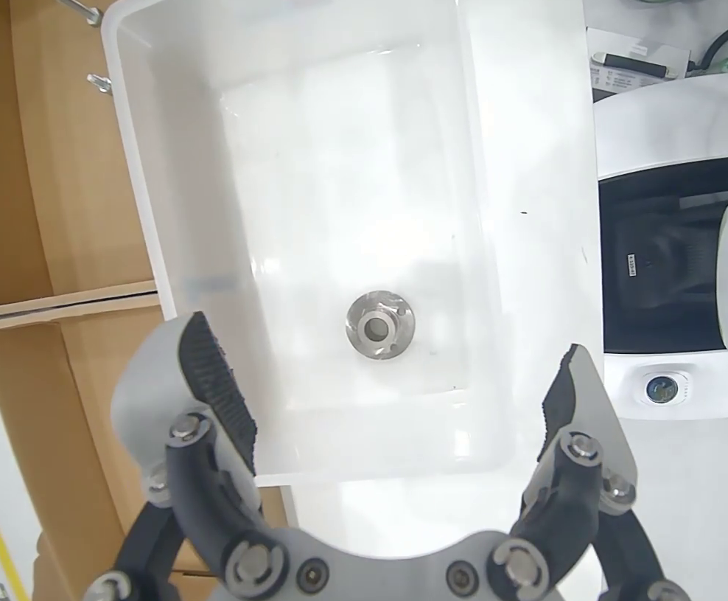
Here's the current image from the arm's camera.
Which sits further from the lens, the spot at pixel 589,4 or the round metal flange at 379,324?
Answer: My answer is the spot at pixel 589,4.
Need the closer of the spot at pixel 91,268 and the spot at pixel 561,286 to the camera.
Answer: The spot at pixel 561,286 is nearer.
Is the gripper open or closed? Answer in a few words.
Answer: It is open.
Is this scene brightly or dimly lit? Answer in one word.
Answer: Brightly
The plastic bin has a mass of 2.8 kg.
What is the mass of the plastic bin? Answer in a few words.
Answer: 2.8 kg
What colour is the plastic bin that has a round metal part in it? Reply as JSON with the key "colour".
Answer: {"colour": "white"}
